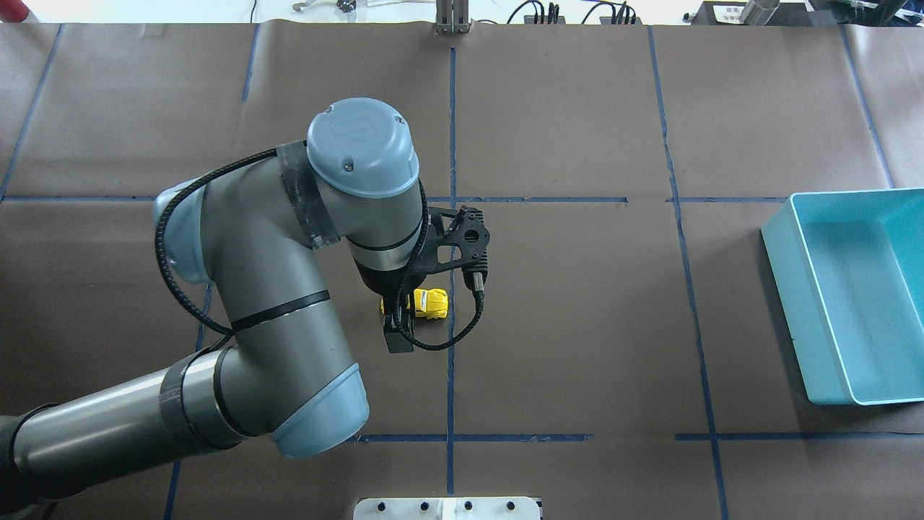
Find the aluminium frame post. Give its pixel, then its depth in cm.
(451, 16), 99.1 cm
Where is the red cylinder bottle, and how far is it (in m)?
(11, 11), 1.141 m
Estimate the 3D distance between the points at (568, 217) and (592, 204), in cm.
5.1
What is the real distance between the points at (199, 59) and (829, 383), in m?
1.231
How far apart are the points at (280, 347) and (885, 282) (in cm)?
97.0
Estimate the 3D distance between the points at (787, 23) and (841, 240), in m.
0.496
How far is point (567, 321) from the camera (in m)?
0.821
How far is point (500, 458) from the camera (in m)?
0.746
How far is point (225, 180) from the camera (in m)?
0.362
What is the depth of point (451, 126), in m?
0.951
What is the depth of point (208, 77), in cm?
98.4
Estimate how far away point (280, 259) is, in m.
0.363
